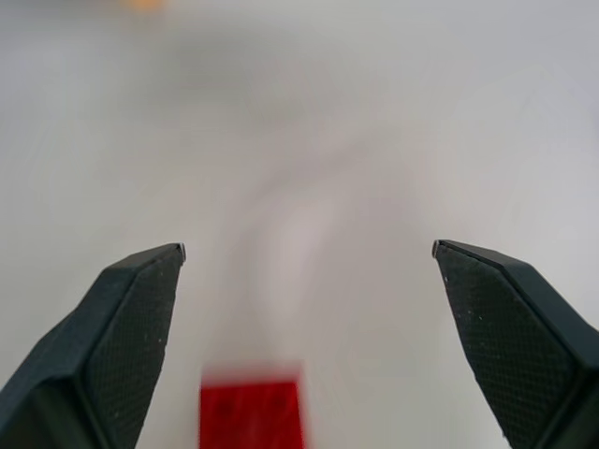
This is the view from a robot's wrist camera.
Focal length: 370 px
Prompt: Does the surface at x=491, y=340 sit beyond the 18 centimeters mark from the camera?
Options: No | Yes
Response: No

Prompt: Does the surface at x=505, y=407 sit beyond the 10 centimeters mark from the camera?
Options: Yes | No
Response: No

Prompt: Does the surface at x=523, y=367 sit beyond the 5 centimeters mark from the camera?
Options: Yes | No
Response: Yes

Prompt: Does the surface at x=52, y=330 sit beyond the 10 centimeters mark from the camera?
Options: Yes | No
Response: No

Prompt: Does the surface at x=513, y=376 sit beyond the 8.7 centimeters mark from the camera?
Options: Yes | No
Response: No

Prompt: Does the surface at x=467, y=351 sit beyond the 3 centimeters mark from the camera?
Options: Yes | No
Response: Yes

